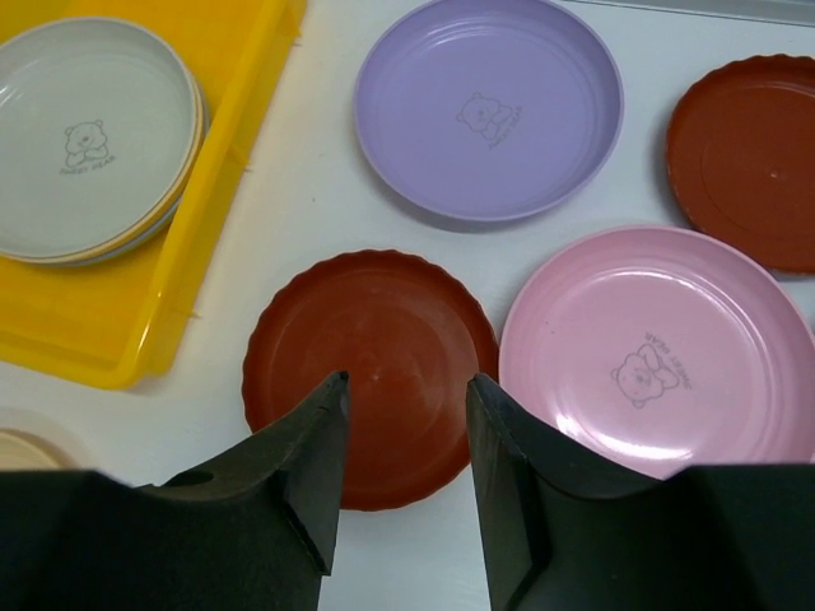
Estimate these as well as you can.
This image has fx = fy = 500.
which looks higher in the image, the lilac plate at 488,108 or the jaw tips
the lilac plate at 488,108
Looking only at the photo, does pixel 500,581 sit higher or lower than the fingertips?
lower
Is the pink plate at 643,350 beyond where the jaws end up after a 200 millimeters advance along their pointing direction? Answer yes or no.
no
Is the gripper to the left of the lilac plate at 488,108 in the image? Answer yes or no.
yes
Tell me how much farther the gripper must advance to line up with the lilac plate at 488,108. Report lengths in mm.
297 millimeters
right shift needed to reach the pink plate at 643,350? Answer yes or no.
yes
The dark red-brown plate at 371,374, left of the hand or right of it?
left
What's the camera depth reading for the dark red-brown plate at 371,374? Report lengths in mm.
345 millimeters
